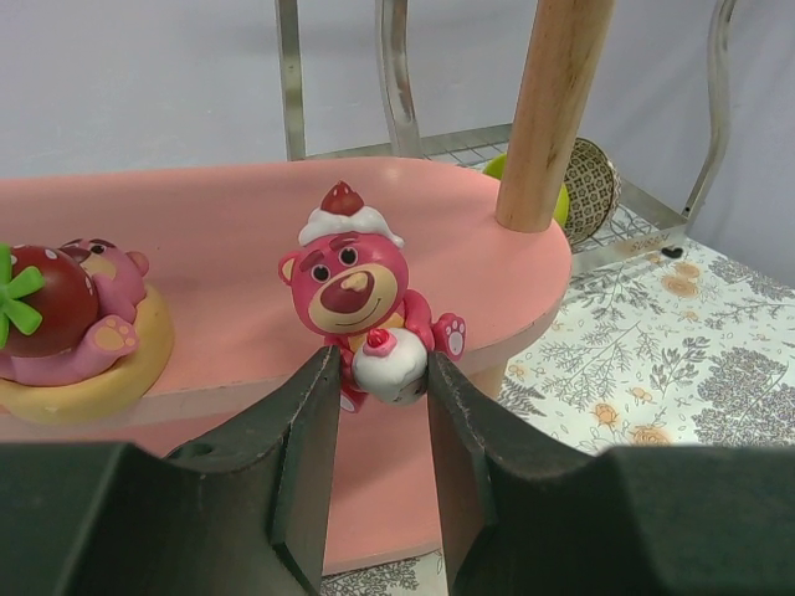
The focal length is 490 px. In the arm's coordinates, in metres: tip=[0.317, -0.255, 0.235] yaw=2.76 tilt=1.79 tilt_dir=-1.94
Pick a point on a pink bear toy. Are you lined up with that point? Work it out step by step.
Pink bear toy: at (345, 278)
Where the gripper would land, going straight down: (383, 361)
Error right in the image ≈ -0.012 m
Error up in the image ≈ 0.009 m
Image right, in the arm's axes = (cos(yaw), sin(yaw)) = (cos(2.76), sin(2.76)) = (-0.928, 0.372)
Image up, in the arm's axes = (-sin(yaw), cos(yaw)) = (-0.372, -0.928)
Move = error right * image right + error up * image up = -0.012 * (-0.928, 0.372) + 0.009 * (-0.372, -0.928) = (0.008, -0.013) m
Goal = tip + move = (0.317, -0.255) + (0.008, -0.013) = (0.325, -0.268) m
Length of the move = sqrt(0.008^2 + (-0.013)^2) = 0.015 m
Lined up (within 0.02 m)? 0.015 < 0.02, so yes
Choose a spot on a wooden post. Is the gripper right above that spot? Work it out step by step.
Wooden post: at (569, 27)
Where the gripper would land, going straight down: (383, 361)
Error right in the image ≈ 0.068 m
Error up in the image ≈ 0.110 m
Image right, in the arm's axes = (cos(yaw), sin(yaw)) = (cos(2.76), sin(2.76)) = (-0.928, 0.372)
Image up, in the arm's axes = (-sin(yaw), cos(yaw)) = (-0.372, -0.928)
Move = error right * image right + error up * image up = 0.068 * (-0.928, 0.372) + 0.110 * (-0.372, -0.928) = (-0.104, -0.077) m
Goal = tip + move = (0.317, -0.255) + (-0.104, -0.077) = (0.213, -0.332) m
Length of the move = sqrt((-0.104)^2 + (-0.077)^2) = 0.129 m
Lined up (within 0.02 m)? 0.129 >= 0.02, so no
